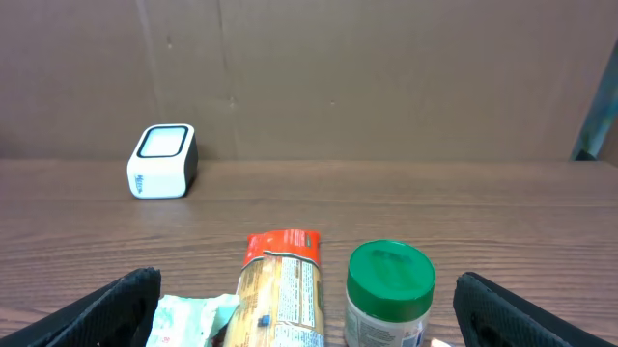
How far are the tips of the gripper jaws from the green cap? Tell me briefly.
Straight-line range from the fingertips to the green cap: 159 millimeters.
